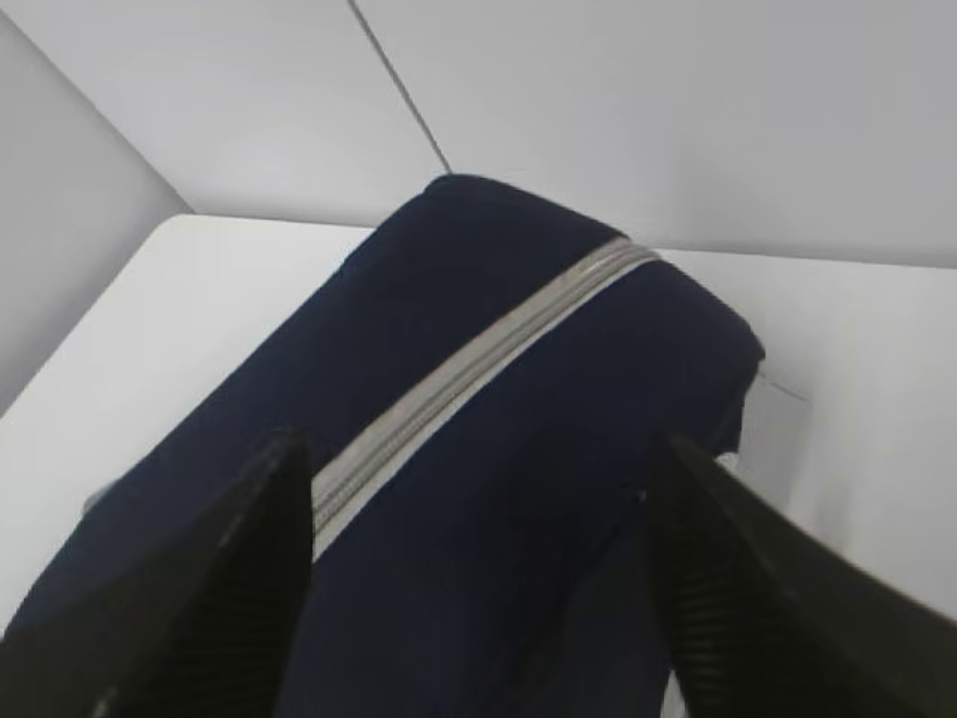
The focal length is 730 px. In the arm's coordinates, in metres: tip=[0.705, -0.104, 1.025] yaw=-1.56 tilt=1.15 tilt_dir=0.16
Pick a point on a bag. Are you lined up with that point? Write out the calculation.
Bag: pixel (494, 494)
Going straight down, the gripper lands at: (554, 608)
Error right in the picture ≈ -0.010 m
Error up in the picture ≈ 0.023 m
Picture right, in the arm's axes = (cos(yaw), sin(yaw)) = (cos(-1.56), sin(-1.56)) = (0.011, -1.000)
Picture up, in the arm's axes = (-sin(yaw), cos(yaw)) = (1.000, 0.011)
Move = error right * picture right + error up * picture up = -0.010 * (0.011, -1.000) + 0.023 * (1.000, 0.011) = (0.023, 0.010) m
New position = tip + move = (0.705, -0.104) + (0.023, 0.010) = (0.728, -0.094) m
Length of the move = sqrt(0.023^2 + 0.010^2) = 0.025 m
Lined up (within 0.02 m)? 0.025 >= 0.02, so no
